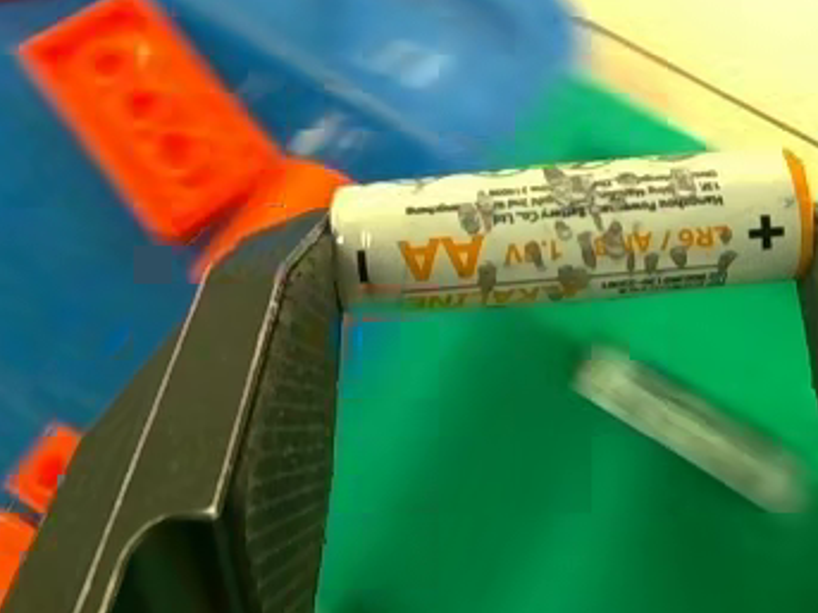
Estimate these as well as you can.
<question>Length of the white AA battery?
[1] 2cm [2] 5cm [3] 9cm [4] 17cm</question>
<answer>2</answer>
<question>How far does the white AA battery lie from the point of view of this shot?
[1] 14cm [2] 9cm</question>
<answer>2</answer>
